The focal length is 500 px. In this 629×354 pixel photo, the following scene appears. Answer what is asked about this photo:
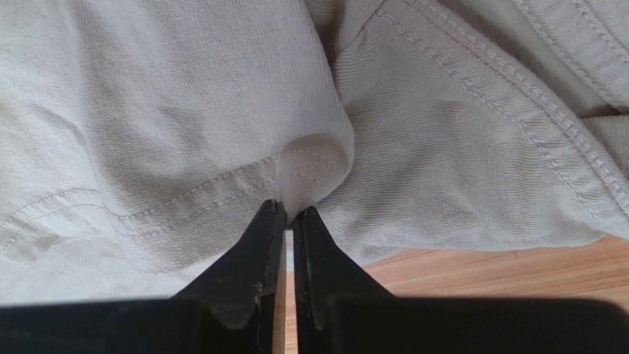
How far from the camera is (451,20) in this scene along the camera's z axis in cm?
11.1

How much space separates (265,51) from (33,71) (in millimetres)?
68

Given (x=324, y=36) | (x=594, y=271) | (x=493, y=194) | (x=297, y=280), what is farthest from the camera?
(x=594, y=271)

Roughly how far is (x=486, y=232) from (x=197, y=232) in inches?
3.41

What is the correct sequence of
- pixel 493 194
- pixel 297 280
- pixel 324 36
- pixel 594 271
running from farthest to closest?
pixel 594 271
pixel 493 194
pixel 324 36
pixel 297 280

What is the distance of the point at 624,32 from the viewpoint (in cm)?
11.1

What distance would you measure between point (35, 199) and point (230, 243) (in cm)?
7.8

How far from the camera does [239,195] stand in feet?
0.483

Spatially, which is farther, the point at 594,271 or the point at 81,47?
the point at 594,271

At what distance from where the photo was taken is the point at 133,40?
119 millimetres

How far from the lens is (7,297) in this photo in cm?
28.7

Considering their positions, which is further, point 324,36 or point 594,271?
point 594,271

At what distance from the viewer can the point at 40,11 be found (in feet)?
0.388

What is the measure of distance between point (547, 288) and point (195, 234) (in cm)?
13.7

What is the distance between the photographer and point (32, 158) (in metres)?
0.161

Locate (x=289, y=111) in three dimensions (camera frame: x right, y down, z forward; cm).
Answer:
(-0.6, -1.7, 12.8)

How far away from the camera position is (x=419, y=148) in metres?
0.136

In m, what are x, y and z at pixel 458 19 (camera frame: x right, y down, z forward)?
(0.032, -0.035, 0.111)

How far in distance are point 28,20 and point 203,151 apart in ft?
0.181

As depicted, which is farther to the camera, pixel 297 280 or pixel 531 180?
pixel 531 180

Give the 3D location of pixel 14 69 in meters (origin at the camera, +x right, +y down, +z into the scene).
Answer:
(-0.084, -0.030, 0.134)

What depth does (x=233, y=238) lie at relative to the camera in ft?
0.511

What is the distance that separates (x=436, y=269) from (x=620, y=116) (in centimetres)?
9.6
